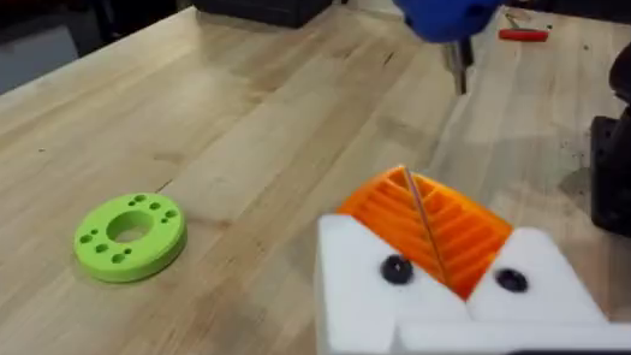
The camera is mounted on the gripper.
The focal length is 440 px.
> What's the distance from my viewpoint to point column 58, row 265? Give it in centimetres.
I'd say 35.7 centimetres.
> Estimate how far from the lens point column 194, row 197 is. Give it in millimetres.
The depth is 424 millimetres.
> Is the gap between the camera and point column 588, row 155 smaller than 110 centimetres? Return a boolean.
True
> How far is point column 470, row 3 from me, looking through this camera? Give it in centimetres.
Looks like 14.5 centimetres.
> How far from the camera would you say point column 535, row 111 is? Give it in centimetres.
Approximately 56.6 centimetres.
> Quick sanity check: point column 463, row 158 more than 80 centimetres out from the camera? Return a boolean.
False
